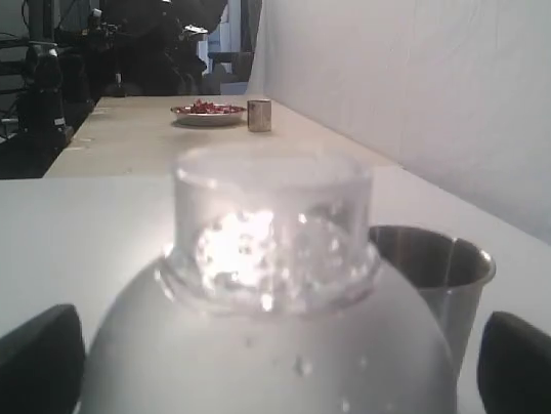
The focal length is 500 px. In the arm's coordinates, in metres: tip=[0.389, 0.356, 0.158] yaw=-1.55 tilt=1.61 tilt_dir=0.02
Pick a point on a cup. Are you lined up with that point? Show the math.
Cup: at (449, 271)
Where the gripper would land if it went straight down: below the picture
Gap right in the picture ≈ 0.104 m
Gap up in the picture ≈ 0.179 m
Picture right, in the arm's axes = (cos(yaw), sin(yaw)) = (cos(-1.55), sin(-1.55)) = (0.021, -1.000)
Picture up, in the arm's axes = (-sin(yaw), cos(yaw)) = (1.000, 0.021)
Move = gap right × picture right + gap up × picture up = 0.104 × (0.021, -1.000) + 0.179 × (1.000, 0.021) = (0.181, -0.100) m
New position = tip + move = (0.389, 0.356) + (0.181, -0.100) = (0.570, 0.256) m
Distance to move = √(0.181² + (-0.100)²) = 0.207 m
Lined up (within 0.02 m)? 0.207 ≥ 0.02, so no
